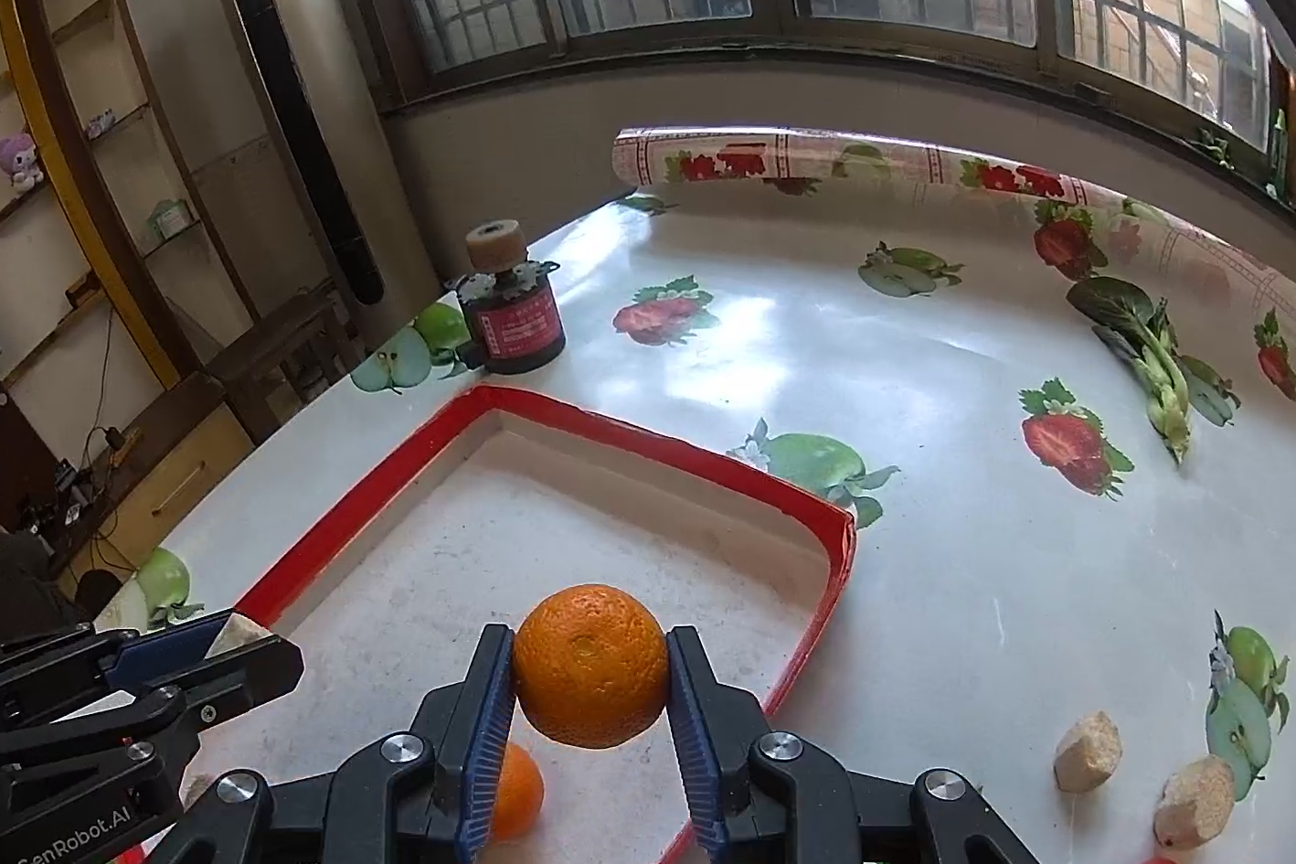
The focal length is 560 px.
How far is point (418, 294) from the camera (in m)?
1.912
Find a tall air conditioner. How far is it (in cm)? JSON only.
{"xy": [330, 95], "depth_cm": 129.1}
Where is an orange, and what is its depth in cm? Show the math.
Location: (589, 656)
Endpoints: (515, 676), (666, 657)
Size in pixels = sqrt((666 - 515)^2 + (676 - 657)^2) = 152 px
Physical size ≈ 3.0 cm
Distance from the camera = focal length * physical size / size in pixels = 560 * 3.0 / 152 = 11.1 cm
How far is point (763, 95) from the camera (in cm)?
97.2
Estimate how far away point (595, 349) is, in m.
0.349
